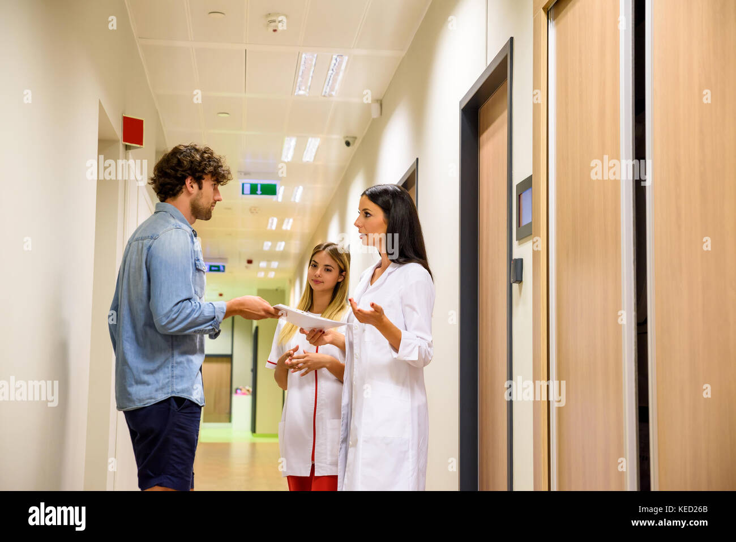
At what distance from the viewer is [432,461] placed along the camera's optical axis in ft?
12.9

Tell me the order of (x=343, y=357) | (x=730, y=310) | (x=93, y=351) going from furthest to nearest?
(x=93, y=351) > (x=343, y=357) > (x=730, y=310)

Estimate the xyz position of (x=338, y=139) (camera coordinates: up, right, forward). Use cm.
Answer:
(138, -31, 719)

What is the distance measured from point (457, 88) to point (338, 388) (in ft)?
6.13

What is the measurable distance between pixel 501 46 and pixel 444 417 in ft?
6.39

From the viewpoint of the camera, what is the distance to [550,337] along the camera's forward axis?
6.70ft

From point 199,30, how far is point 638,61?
12.6 feet

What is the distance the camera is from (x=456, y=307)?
3633mm

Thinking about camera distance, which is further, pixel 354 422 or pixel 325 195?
pixel 325 195

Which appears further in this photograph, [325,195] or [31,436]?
[325,195]

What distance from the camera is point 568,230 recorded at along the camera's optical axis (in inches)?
78.4

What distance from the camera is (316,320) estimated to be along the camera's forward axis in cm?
216

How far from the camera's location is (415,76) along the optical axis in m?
4.78

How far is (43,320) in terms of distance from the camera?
2.42 m

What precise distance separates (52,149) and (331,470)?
61.8 inches

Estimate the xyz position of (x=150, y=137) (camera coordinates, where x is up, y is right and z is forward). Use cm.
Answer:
(115, -186, 588)

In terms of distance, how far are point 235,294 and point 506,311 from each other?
1827 cm

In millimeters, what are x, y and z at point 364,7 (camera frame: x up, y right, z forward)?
(1715, -20, 4457)

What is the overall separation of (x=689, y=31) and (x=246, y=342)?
21.2 meters

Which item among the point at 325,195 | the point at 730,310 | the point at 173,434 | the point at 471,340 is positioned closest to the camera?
the point at 730,310

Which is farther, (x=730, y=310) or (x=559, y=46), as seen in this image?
(x=559, y=46)

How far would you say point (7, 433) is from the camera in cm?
204

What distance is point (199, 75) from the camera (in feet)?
18.6
